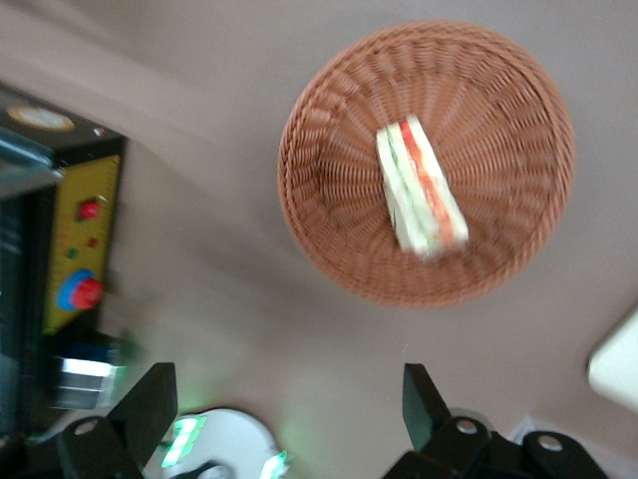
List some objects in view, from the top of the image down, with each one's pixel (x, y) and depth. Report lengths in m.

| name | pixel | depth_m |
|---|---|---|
| brown wicker basket | [499, 130] | 0.407 |
| black yellow control box | [60, 170] | 0.397 |
| wrapped sandwich | [427, 220] | 0.346 |
| white plastic object | [613, 367] | 0.488 |

